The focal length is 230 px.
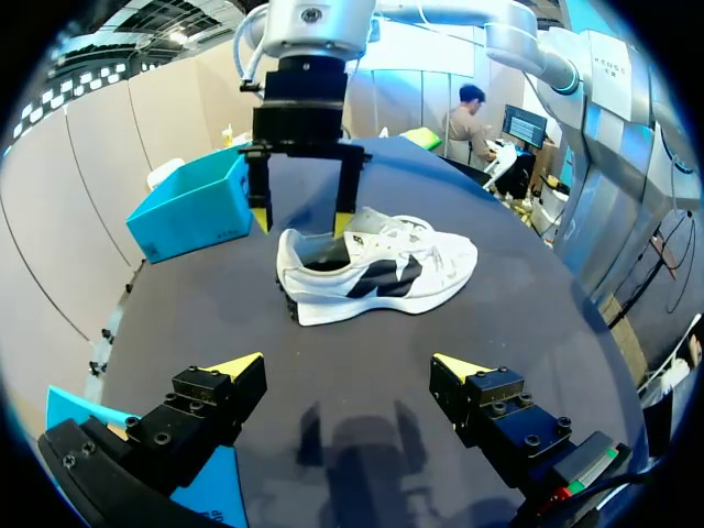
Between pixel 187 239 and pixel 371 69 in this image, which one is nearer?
pixel 187 239

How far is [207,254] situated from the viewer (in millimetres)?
441

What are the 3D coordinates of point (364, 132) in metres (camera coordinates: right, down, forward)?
(0.149, -1.371, 2.041)

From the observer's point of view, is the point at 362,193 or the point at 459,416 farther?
the point at 362,193

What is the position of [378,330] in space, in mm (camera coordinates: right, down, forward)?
(38, 80, 296)

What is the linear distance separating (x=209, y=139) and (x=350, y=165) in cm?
276.2

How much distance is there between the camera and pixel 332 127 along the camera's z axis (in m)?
0.18

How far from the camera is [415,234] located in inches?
10.63

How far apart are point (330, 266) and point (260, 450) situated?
0.776ft

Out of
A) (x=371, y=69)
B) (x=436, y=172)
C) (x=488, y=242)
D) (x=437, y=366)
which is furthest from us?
(x=371, y=69)

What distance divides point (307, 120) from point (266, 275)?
275 mm

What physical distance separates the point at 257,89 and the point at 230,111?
2535 millimetres

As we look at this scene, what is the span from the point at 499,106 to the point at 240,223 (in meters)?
2.86

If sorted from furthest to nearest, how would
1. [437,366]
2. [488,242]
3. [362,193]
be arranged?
[362,193] > [488,242] > [437,366]

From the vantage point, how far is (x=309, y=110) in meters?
0.16

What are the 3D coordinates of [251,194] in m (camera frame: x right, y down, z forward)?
(-0.106, -0.081, 0.225)

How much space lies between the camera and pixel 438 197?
534 millimetres

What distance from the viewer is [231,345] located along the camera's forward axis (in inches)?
11.32

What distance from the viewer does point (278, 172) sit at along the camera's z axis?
739mm

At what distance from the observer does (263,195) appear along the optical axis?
22.8 cm

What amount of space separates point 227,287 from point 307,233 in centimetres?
18.9

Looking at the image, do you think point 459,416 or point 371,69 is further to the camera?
point 371,69

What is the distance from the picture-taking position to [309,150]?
7.61 inches
